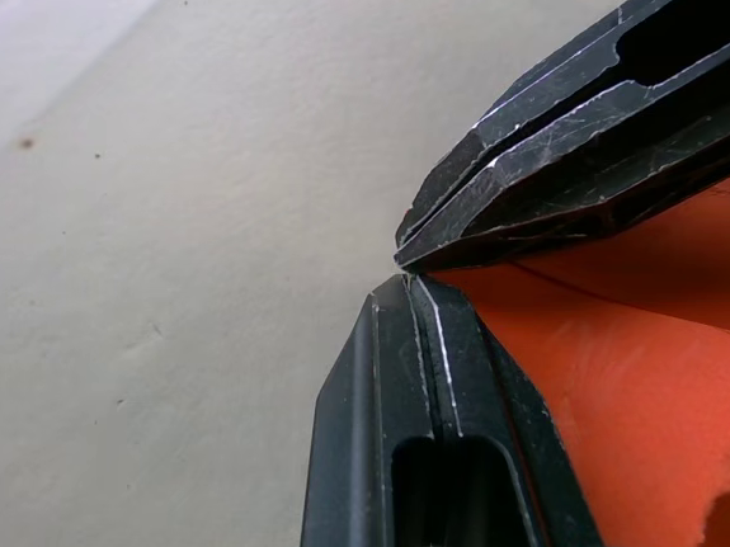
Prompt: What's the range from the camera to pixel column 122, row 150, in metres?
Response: 0.117

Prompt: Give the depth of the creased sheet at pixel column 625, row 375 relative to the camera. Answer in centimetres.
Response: 8.5

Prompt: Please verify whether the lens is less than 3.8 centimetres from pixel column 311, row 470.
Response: No

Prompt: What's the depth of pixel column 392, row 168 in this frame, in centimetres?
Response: 11.4

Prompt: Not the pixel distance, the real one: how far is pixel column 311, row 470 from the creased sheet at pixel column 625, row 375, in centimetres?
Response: 5.7

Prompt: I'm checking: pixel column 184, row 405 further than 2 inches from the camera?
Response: Yes

